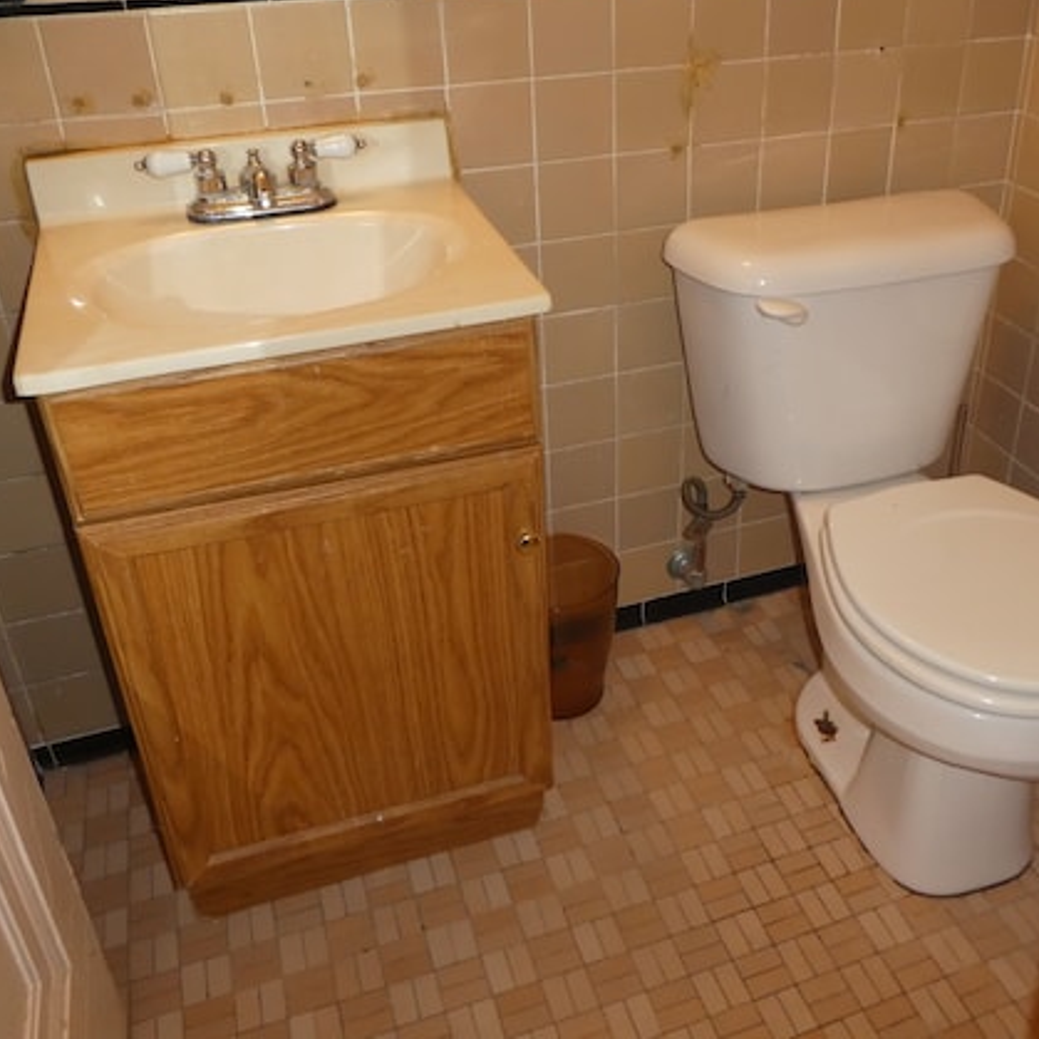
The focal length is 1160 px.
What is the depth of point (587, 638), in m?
1.799
